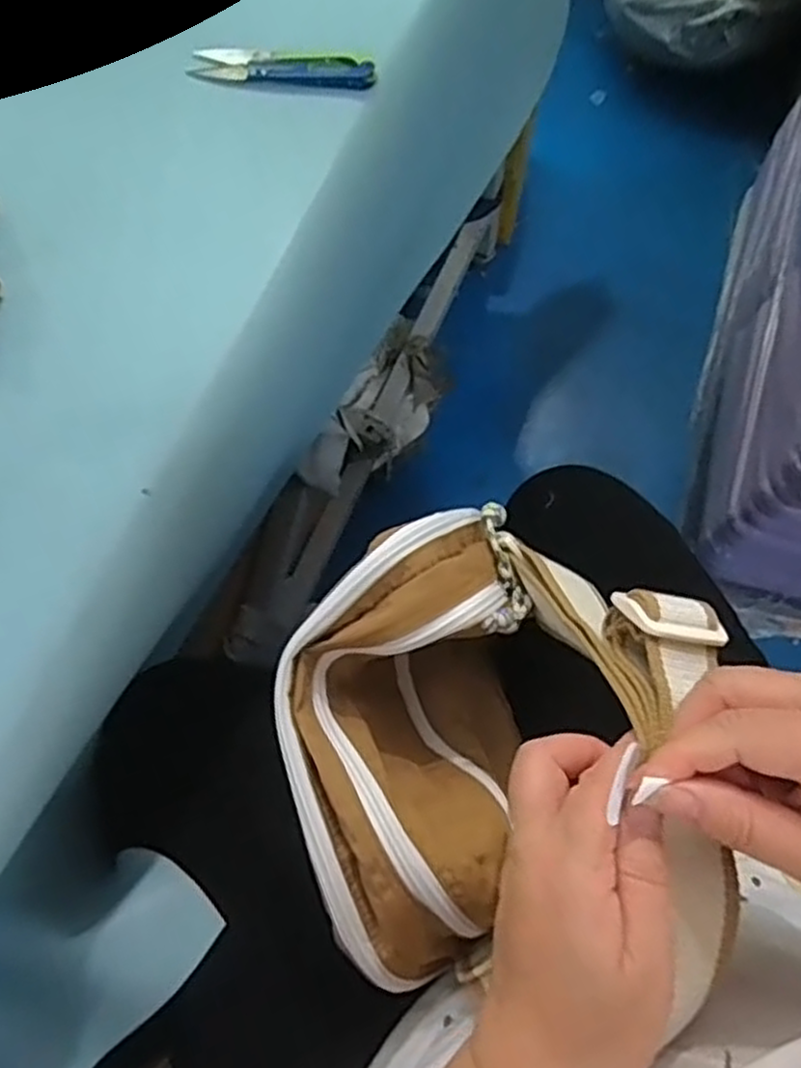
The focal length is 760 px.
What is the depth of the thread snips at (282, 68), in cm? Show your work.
Edges: (192, 65), (376, 73)
Actual size ≈ 11.4 cm
Size in the image = √((376 - 192)² + (73 - 65)²) = 184 px
Distance from the camera = focal length × actual size / size in the image = 760 × 11.4 / 184 = 47.1 cm
